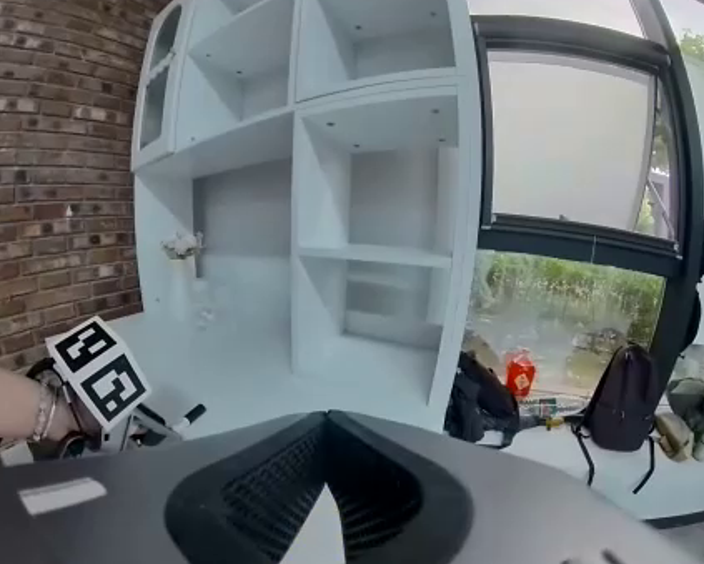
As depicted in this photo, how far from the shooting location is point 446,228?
0.623 m

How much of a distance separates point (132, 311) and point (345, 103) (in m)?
1.063

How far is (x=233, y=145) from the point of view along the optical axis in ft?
1.785

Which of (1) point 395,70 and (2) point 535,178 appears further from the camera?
(2) point 535,178

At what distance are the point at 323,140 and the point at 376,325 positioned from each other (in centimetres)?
45.1

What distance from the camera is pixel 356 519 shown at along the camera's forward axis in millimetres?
75

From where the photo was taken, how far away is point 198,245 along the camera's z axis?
0.721m

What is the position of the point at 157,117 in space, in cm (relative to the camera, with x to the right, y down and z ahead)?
(-57.5, -50.8, 55.0)

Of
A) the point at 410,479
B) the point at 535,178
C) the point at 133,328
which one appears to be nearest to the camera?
the point at 410,479

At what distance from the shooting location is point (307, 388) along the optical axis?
1.426 feet

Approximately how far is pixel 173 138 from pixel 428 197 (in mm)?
700

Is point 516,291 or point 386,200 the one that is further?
point 516,291

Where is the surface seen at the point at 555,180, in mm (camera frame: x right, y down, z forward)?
(761, -379, 771)

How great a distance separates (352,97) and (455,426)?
975 mm

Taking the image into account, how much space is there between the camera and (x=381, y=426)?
91 millimetres

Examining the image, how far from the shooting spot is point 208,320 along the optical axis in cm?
66.9

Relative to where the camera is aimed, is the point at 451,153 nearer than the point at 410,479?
No

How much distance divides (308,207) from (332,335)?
316mm

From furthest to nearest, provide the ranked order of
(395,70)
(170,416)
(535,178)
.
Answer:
(535,178)
(395,70)
(170,416)

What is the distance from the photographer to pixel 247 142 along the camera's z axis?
1.730 feet

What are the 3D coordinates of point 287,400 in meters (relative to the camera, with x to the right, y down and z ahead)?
(-0.110, 0.204, 0.397)

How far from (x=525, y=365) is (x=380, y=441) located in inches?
42.28

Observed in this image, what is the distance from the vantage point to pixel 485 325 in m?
0.992
